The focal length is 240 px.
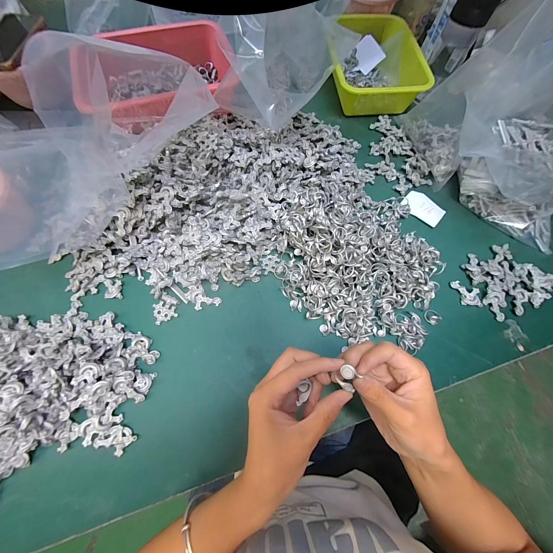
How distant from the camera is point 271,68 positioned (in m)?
0.531

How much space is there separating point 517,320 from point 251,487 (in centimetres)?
44.3

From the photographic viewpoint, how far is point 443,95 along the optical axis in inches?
22.65

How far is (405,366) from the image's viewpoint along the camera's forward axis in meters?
0.209

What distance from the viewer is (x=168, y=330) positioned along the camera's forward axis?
13.87 inches

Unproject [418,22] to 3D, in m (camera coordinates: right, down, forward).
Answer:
(0.371, -0.663, 0.617)

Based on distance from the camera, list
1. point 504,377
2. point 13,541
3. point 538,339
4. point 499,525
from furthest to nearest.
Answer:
point 504,377 → point 538,339 → point 13,541 → point 499,525

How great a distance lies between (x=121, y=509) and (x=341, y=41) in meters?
0.973

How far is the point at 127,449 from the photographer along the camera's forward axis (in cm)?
29.5

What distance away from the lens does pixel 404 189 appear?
45.8 centimetres

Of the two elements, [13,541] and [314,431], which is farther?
[13,541]

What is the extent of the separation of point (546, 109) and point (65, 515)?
1.125 meters

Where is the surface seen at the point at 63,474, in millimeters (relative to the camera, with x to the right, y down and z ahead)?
(-256, 239, 285)

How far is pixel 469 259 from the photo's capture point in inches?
15.95

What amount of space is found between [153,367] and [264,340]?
158mm

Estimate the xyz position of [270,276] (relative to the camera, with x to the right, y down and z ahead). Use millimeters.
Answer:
(-11, 0, 385)

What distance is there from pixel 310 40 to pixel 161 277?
1.995 ft

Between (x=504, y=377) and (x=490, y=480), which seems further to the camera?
(x=504, y=377)

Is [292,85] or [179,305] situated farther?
[292,85]

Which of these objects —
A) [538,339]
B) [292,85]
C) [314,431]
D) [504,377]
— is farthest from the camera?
[504,377]

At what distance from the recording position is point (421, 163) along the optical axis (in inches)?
18.31

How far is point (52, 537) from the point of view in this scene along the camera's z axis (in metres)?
0.269

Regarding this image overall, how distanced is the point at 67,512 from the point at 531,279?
2.381ft
